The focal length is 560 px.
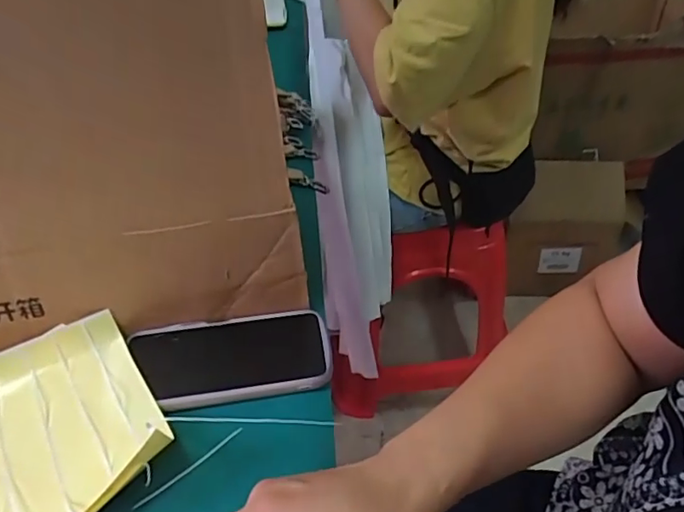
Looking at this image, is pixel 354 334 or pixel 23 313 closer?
pixel 23 313

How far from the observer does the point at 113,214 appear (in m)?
0.450

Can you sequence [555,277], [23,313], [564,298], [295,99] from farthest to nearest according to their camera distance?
[555,277] > [295,99] > [23,313] > [564,298]

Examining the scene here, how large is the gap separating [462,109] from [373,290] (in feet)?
1.268

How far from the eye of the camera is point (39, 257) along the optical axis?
1.495 ft

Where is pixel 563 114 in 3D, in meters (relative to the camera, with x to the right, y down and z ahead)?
(0.500, -0.320, 1.233)

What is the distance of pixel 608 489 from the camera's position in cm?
37.9

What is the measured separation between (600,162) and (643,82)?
202mm

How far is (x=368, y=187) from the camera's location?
37.11 inches

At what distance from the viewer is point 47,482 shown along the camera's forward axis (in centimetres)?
39.3

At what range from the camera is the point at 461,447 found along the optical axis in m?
0.278

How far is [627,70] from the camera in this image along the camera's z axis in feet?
3.973

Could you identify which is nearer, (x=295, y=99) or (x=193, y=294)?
(x=193, y=294)

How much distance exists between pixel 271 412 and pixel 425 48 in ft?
1.449

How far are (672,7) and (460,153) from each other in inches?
36.16

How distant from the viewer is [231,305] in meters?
0.503

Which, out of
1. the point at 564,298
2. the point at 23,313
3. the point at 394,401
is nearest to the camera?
the point at 564,298

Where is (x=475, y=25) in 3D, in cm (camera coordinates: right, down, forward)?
(16.0, -27.7, 65.9)

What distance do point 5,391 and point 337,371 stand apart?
0.871 m

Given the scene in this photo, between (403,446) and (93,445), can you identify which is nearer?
(403,446)

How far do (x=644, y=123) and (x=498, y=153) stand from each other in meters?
0.679

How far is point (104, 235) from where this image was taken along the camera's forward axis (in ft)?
1.496

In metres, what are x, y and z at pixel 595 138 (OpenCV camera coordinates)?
(0.608, -0.283, 1.305)
